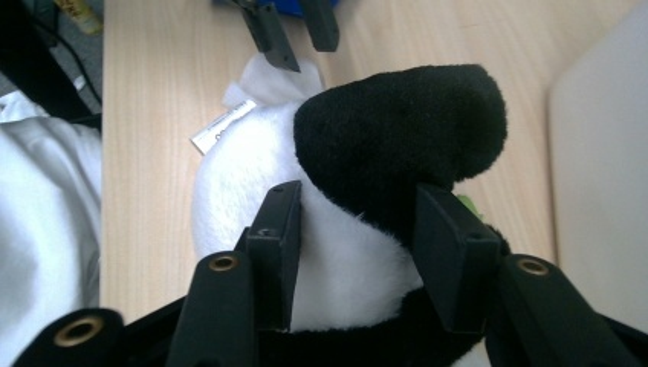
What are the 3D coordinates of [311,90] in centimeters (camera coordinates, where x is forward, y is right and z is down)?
(27.0, -1.0, -7.5)

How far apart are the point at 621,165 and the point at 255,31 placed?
0.221 m

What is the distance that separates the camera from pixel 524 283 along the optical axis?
2.39 inches

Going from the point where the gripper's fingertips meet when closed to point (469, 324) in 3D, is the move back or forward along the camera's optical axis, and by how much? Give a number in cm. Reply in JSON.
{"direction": "back", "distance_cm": 3.8}

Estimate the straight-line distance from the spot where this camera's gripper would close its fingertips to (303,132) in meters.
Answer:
0.029

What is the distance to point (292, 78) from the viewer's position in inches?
10.72

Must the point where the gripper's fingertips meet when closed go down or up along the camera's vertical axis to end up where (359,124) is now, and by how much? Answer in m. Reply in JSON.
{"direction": "up", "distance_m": 0.024}

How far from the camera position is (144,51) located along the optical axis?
0.949 feet

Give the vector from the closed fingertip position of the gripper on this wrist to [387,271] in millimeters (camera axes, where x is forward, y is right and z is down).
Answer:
(-2, 12, 23)

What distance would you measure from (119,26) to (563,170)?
38.5cm

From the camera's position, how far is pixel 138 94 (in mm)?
276

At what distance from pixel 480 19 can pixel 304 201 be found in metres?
0.292

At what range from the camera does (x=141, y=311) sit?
22.7cm

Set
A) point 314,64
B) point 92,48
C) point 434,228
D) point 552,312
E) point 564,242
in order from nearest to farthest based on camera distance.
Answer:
point 552,312 → point 434,228 → point 564,242 → point 314,64 → point 92,48

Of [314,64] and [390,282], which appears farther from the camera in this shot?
[314,64]

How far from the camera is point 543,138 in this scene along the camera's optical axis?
271 mm

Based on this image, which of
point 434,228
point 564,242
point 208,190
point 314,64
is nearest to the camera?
point 434,228

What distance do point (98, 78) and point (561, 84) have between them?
1.223m

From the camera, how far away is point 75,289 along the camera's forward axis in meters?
0.291

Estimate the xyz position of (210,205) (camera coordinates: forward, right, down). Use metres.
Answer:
(0.128, -0.044, 0.008)

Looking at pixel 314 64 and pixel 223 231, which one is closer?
pixel 223 231

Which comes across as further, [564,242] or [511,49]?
[511,49]

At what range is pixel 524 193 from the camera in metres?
0.257

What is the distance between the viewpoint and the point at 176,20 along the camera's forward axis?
30.0cm

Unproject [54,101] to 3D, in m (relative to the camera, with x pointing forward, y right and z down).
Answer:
(0.458, -0.374, -0.114)

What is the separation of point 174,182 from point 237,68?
4.39 inches

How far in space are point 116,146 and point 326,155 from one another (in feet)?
0.755
